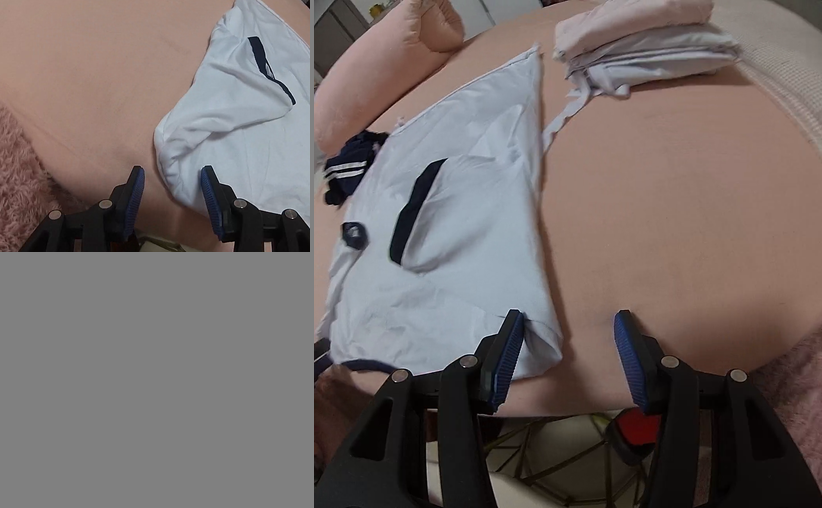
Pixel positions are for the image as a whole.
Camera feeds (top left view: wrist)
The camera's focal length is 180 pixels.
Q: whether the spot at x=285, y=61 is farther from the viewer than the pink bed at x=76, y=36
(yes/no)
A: Yes.
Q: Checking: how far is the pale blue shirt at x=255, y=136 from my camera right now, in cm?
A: Its depth is about 15.9 cm.
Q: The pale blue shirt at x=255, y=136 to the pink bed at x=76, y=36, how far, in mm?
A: They're about 221 mm apart.
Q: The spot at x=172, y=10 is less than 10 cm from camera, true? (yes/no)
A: No.
